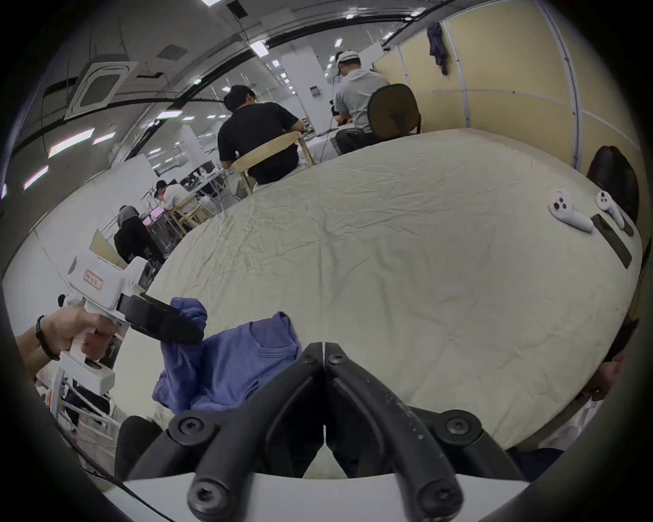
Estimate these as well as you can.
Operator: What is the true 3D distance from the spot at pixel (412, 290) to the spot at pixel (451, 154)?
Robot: 59.8 centimetres
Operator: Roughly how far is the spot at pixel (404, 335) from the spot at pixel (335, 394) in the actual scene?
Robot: 17.2 centimetres
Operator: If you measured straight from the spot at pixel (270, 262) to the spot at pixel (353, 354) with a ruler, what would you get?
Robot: 29.5 centimetres
